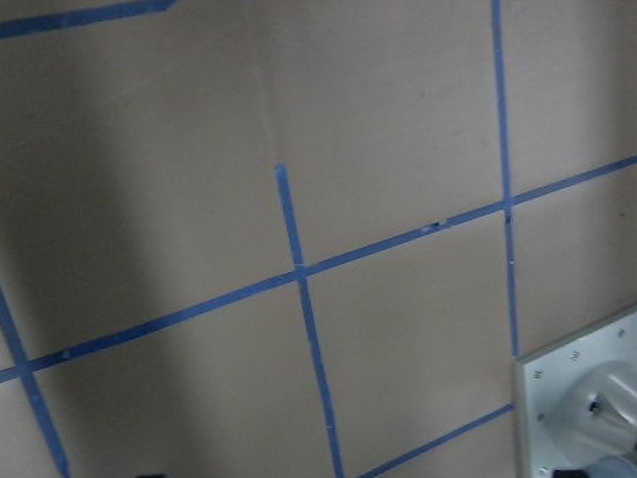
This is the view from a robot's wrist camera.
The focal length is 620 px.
Q: Tell me the distance from the viewpoint to the spot at (252, 299). Give it in meters. No need to be exact.
A: 0.55 m
Q: am i right that the spot at (19, 376) is further from camera than the spot at (481, 190)
Answer yes or no.
A: no
Q: How much larger is the depth of the spot at (381, 189) than that of the spot at (84, 225) in meters? No need to be exact.
A: 0.11 m
Q: distance from camera to the spot at (470, 150) in meters? No need to be exact.
A: 0.62 m
Q: please estimate depth for the spot at (182, 471)
Give it in meters. No need to be exact.
A: 0.56 m
Q: Q: distance between the spot at (252, 299) and the spot at (470, 150) in meters? No need to be exact.
A: 0.26 m
